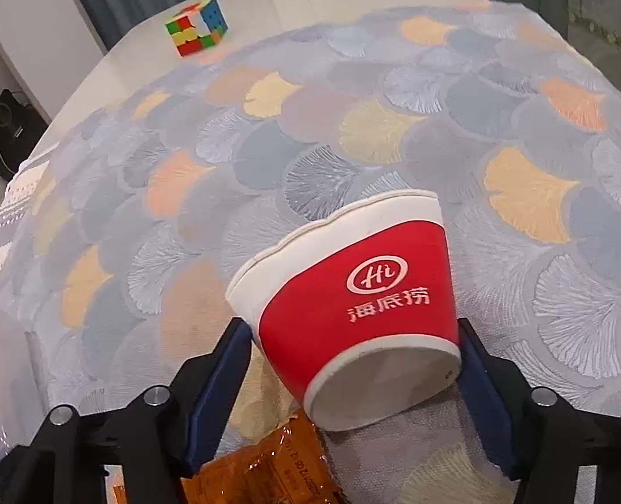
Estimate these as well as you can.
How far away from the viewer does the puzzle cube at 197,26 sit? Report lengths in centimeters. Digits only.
36
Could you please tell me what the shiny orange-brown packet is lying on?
It is lying on the patterned tablecloth.
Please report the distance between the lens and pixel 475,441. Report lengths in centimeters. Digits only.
10
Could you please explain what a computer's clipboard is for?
It temporarily holds copied or cut content so that it can be pasted elsewhere.
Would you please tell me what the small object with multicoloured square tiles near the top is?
A puzzle cube
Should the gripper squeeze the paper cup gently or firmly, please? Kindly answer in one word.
Gently
